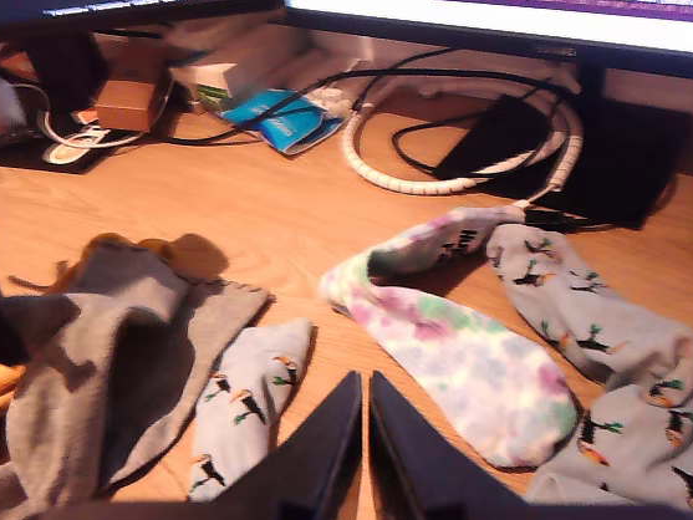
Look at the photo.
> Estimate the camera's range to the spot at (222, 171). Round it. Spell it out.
twenty-three inches
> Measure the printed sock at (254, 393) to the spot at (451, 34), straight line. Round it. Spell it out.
thirteen inches
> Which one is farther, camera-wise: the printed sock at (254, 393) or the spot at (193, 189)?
the spot at (193, 189)
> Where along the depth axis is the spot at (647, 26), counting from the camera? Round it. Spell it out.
fifteen inches
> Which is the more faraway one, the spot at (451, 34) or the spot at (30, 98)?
the spot at (30, 98)
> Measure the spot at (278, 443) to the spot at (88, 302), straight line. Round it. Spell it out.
six inches
